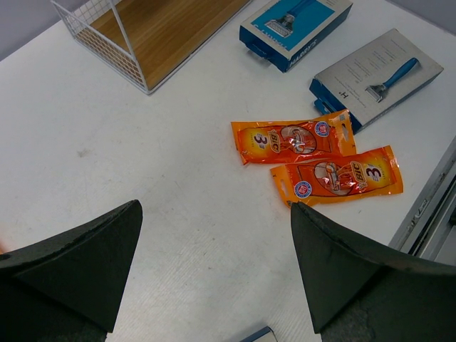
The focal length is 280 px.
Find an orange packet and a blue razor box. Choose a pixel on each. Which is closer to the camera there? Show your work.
Orange packet: at (271, 142), depth: about 42.8 cm
Blue razor box: at (287, 28), depth: about 49.1 cm
Comparison: 42.8 < 49.1
Answer: orange packet
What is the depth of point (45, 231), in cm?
39.5
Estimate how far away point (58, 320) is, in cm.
7.7
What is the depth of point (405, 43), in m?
0.476
